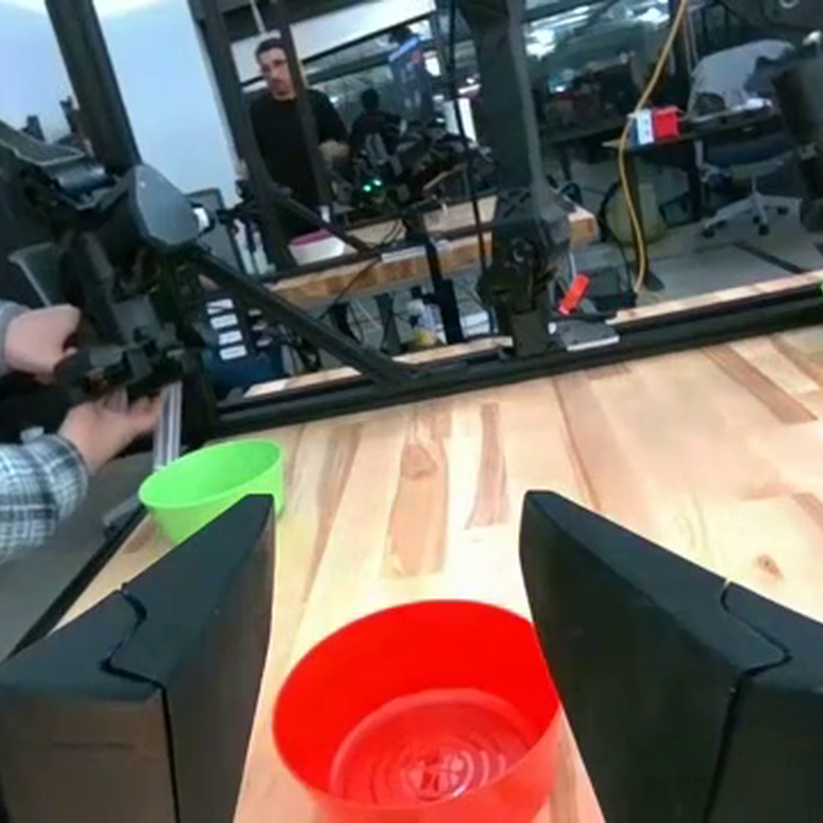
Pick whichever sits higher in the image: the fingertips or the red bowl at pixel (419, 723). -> the fingertips
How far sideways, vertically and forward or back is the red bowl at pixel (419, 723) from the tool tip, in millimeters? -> right: 24, down: 201, forward: 176
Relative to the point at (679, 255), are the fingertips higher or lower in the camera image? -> lower
